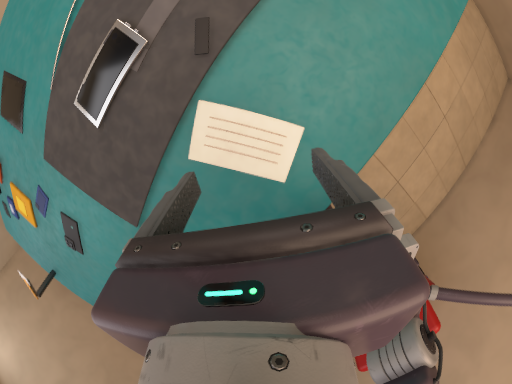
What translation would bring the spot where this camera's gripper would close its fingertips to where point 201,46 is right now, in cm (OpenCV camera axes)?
(-9.9, -25.1, 11.0)

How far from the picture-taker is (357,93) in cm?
34.5

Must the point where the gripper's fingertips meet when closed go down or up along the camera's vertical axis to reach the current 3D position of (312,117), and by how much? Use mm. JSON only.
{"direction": "up", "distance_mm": 131}

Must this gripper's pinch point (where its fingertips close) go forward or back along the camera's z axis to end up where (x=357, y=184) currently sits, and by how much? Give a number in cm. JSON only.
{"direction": "back", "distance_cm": 8.0}

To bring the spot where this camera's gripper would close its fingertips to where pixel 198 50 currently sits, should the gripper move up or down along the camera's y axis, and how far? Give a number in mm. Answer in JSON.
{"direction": "up", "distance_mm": 245}

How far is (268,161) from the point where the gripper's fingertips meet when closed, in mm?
238

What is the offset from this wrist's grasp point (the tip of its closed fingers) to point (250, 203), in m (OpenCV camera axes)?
(-0.011, 0.047, 0.287)

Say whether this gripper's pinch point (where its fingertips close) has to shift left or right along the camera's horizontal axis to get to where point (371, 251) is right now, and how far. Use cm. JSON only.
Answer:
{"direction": "right", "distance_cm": 3.7}

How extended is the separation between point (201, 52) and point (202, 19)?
7.1cm

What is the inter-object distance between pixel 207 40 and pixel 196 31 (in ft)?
0.10

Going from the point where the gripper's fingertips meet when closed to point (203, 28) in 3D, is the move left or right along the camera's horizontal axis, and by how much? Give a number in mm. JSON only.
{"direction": "left", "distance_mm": 95}

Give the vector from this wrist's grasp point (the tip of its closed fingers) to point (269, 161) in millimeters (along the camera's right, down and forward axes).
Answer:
(31, -45, 232)

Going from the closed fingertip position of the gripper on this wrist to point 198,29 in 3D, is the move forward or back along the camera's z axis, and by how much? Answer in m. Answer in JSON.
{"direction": "forward", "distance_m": 0.092}

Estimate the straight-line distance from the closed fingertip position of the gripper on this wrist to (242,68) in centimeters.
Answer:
26.0

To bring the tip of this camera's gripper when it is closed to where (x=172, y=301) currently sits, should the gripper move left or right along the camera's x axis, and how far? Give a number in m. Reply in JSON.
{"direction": "left", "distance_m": 0.022}

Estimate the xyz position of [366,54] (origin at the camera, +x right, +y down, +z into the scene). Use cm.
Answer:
(22.9, -28.5, 30.1)

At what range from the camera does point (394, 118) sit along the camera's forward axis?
0.36 m

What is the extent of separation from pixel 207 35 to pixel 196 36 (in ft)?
0.07

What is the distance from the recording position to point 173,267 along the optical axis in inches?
2.49

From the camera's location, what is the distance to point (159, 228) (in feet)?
0.36
